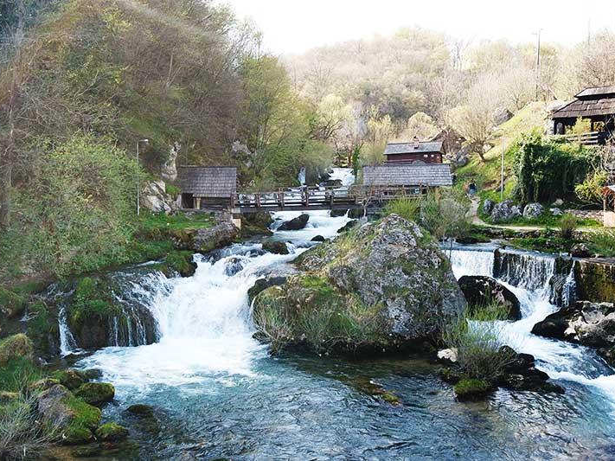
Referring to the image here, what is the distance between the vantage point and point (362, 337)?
16649mm

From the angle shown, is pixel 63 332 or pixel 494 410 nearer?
pixel 494 410

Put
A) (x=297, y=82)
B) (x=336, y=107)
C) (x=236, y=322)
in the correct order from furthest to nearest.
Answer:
(x=297, y=82) > (x=336, y=107) > (x=236, y=322)

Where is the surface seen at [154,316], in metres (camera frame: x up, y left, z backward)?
(-3.21, 5.69, -19.30)

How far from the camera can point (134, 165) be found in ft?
79.2

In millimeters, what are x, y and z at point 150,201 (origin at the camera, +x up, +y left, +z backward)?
(1740, 9254, -30727)

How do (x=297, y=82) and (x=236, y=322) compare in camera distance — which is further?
(x=297, y=82)

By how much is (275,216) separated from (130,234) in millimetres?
16289

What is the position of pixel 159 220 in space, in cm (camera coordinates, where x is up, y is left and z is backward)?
(53, 824, -2895)

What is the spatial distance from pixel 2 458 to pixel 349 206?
24.5m

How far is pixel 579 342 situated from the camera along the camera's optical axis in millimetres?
17195

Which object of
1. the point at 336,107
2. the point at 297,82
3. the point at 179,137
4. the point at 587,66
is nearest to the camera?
the point at 179,137

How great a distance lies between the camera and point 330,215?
39.3 m

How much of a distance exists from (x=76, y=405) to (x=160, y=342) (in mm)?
6410

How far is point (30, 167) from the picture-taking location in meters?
19.0

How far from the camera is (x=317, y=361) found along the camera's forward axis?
52.8 ft

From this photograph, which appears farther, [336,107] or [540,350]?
[336,107]

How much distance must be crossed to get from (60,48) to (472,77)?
67.6 meters

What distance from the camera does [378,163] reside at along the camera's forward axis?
177 feet

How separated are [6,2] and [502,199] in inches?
1242

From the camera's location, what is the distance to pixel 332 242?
21.7 meters

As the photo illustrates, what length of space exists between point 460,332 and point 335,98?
164 ft

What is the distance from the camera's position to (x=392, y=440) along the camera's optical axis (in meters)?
11.4
